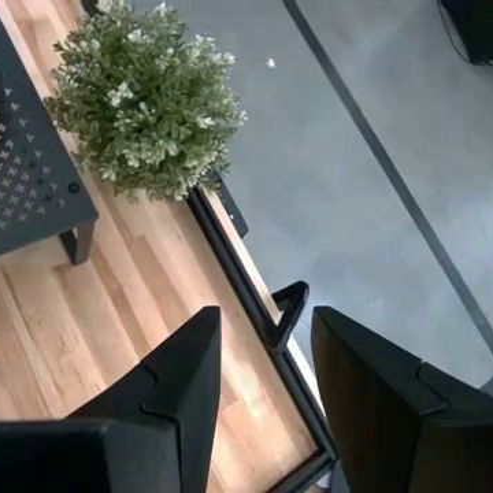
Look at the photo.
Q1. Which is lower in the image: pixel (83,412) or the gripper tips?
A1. pixel (83,412)

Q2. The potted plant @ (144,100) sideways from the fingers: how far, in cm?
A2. left: 8.8 centimeters

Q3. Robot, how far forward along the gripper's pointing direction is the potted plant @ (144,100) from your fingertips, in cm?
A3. around 32.3 centimeters

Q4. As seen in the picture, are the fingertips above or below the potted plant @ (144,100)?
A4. below

